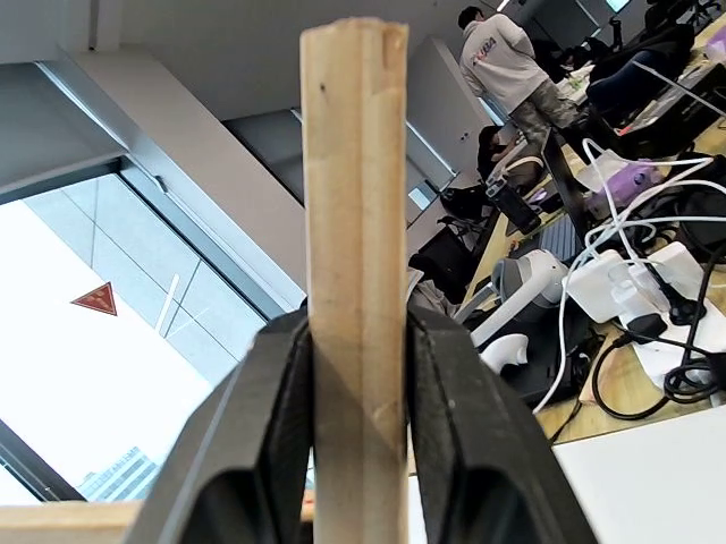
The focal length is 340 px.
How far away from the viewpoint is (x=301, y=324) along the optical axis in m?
0.083

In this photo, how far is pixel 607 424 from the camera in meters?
0.391

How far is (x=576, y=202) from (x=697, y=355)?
51.0 centimetres

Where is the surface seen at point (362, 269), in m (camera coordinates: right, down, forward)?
(0.000, -0.005, 0.077)

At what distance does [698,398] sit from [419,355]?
0.406 metres

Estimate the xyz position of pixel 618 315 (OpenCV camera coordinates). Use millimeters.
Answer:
(342, 31, 460)

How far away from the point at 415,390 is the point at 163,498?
0.050 m

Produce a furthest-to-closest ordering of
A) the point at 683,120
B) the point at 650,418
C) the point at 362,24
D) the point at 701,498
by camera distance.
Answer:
the point at 683,120 → the point at 650,418 → the point at 701,498 → the point at 362,24

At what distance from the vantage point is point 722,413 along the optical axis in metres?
0.300

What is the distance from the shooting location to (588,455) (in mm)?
374

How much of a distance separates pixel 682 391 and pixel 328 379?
42.0cm

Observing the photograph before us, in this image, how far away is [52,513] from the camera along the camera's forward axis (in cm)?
11.7

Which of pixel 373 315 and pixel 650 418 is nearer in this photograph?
pixel 373 315

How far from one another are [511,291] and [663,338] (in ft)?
0.762

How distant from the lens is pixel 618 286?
44.0 cm

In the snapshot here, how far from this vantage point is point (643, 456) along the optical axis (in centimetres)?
32.8

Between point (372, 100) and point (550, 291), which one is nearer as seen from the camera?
point (372, 100)

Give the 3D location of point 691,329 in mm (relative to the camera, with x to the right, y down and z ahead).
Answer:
(342, 38, 356)

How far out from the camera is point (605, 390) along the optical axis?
0.427 m

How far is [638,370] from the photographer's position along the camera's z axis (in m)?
0.413

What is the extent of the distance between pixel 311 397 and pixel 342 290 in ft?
0.089

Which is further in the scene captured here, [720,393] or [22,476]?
[22,476]

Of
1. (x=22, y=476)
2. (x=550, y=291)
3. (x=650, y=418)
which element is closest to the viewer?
(x=650, y=418)
